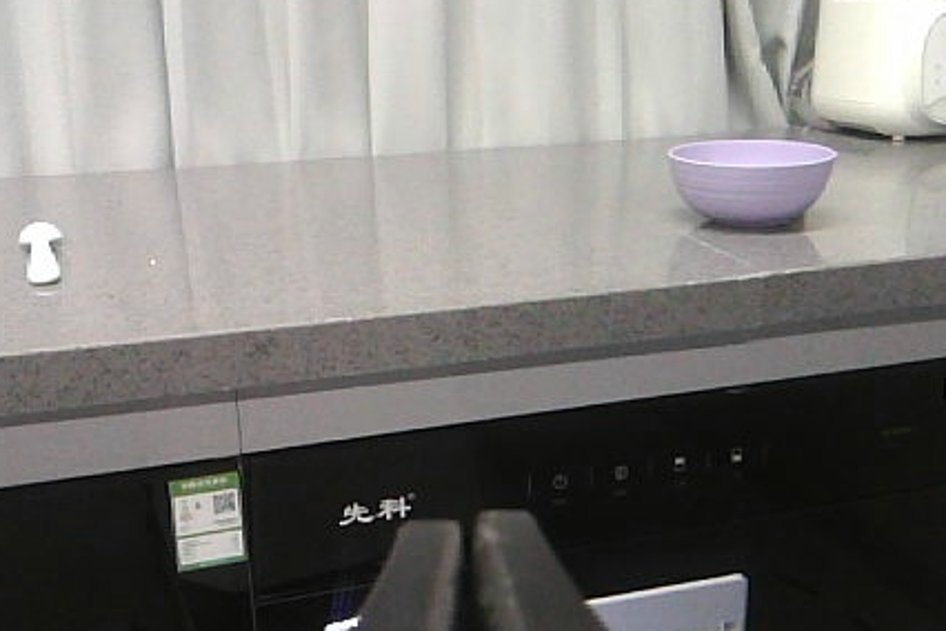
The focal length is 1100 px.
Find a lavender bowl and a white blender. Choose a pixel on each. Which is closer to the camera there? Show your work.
Lavender bowl: pixel (742, 181), depth ≈ 85.3 cm
White blender: pixel (920, 16), depth ≈ 123.1 cm
Comparison: 85.3 < 123.1
Answer: lavender bowl
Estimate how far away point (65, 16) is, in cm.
118.6
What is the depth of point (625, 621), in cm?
83.7
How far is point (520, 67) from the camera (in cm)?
134.1
